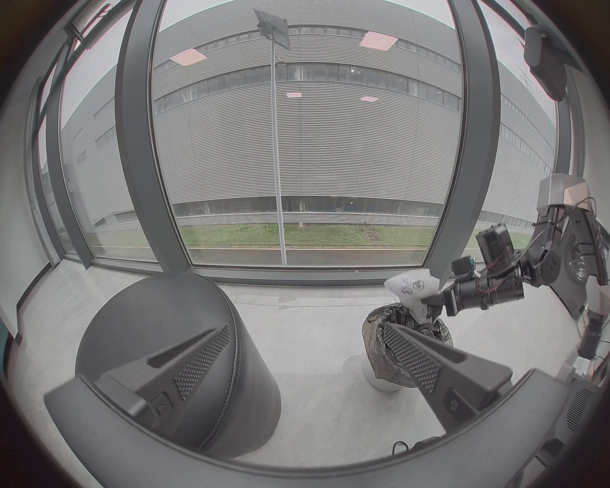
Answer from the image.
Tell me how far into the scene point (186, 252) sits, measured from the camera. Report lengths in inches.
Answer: around 32.9 in
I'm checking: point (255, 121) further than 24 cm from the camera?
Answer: yep
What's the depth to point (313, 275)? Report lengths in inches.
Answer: around 33.1 in
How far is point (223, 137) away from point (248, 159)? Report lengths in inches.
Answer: around 5.6 in
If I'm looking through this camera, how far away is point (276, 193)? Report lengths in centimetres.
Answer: around 68.0 cm
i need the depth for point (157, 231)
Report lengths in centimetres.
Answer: around 62.5 cm
